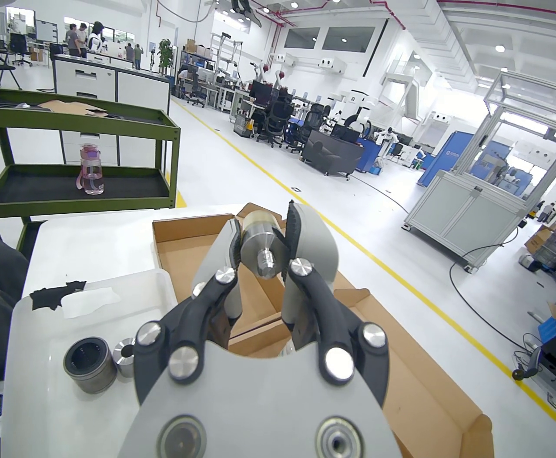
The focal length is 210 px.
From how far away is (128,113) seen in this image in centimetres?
89.4

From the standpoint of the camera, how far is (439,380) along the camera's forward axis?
42.6cm

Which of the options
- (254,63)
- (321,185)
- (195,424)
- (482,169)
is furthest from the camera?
(254,63)

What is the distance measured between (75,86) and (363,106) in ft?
12.618

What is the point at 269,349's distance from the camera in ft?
1.291

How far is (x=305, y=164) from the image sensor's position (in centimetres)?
398.7

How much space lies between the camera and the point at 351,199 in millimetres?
3146

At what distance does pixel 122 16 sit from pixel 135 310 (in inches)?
322.21

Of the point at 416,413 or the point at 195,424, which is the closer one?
the point at 195,424

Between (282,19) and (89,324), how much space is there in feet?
30.670

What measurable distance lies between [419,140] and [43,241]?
947.5 cm

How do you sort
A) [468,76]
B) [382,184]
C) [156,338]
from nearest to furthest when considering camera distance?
[156,338] < [382,184] < [468,76]

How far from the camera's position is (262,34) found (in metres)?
6.556

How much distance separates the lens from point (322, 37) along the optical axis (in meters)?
6.296

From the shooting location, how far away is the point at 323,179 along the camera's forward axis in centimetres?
351.3

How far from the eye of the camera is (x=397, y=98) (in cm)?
639.0

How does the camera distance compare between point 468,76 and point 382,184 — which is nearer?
point 382,184

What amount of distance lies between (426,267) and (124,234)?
8.387ft

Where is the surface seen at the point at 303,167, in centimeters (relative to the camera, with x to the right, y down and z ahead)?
(45.0, -112.5, 378.6)

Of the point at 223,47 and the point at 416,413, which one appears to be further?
the point at 223,47

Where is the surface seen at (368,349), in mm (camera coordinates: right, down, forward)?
(29, 39, 68)

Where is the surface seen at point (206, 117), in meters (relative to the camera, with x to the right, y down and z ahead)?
(-1.693, -2.599, 4.691)

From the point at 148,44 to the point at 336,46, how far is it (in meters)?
5.564
